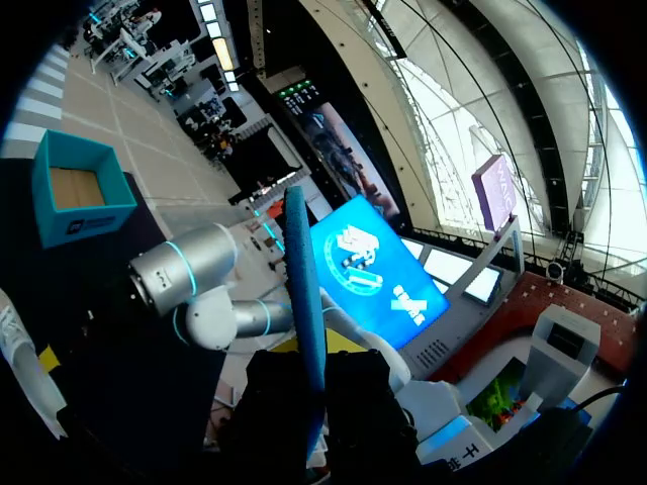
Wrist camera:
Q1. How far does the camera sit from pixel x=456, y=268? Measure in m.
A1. Approximately 2.910m.

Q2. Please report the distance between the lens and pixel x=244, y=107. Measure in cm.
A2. Approximately 611.3cm.

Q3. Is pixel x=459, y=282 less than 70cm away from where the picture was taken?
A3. No.

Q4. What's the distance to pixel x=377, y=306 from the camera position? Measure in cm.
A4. Approximately 132.1cm.

